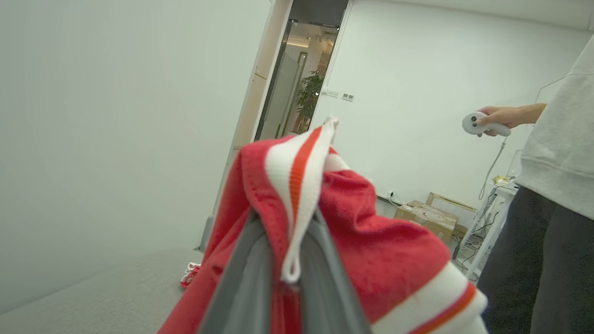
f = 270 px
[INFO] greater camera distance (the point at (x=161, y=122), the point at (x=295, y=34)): the point at (x=295, y=34)
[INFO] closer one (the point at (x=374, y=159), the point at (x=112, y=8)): the point at (x=112, y=8)
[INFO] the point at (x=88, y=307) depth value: 0.426 meters
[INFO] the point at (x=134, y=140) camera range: 0.762 meters
